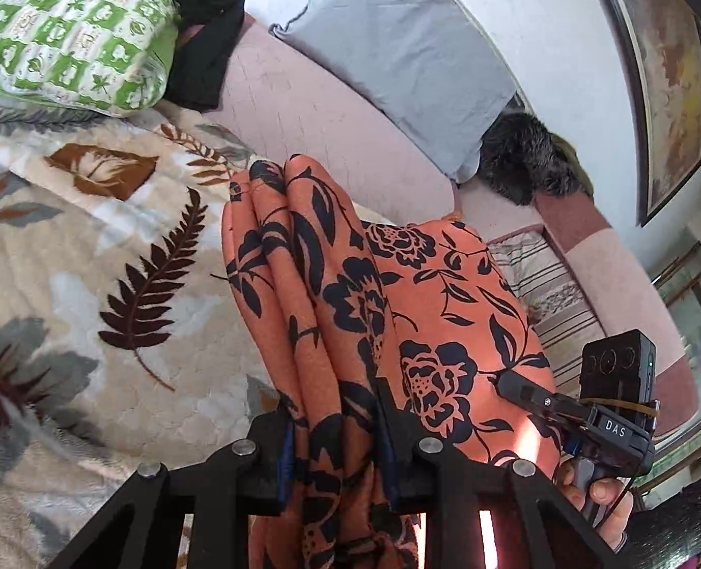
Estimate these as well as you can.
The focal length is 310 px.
The additional distance from the camera to the spot at (104,262), beyond the spot at (309,237), is 10.2 cm.
The spot at (340,127) lies at roughly 53.0 cm from the camera.
In camera coordinates, the spot at (549,341) has a depth of 67.0 cm.
Ranking the spot at (262,95) and the spot at (129,470) by depth, the farther comes out as the spot at (262,95).
The depth at the spot at (226,330) is 27.7 cm.
